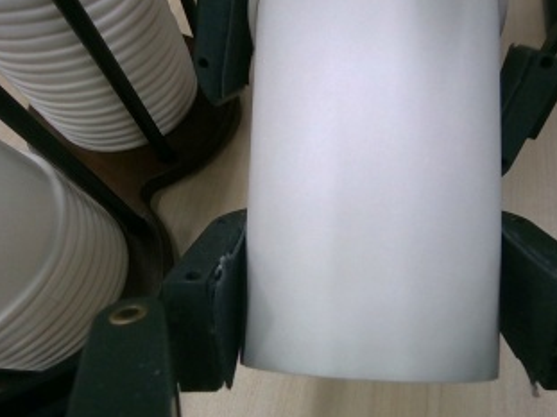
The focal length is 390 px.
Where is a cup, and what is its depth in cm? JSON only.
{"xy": [371, 185], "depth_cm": 6.9}
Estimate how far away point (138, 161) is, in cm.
18.7
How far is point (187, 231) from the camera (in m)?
0.18
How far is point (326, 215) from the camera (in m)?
0.07
